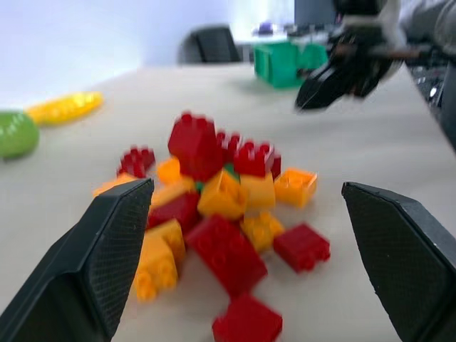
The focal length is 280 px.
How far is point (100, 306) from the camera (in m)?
0.062
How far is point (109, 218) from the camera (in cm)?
6.7
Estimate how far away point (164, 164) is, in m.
0.292
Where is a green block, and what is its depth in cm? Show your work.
Pixel: (19, 133)
Edges: (19, 110), (19, 155)
Size in the image = 155 − 110 = 45 px
Actual size ≈ 6.5 cm
Depth = focal length × actual size ÷ size in the image = 280 × 6.5 ÷ 45 = 40.4 cm
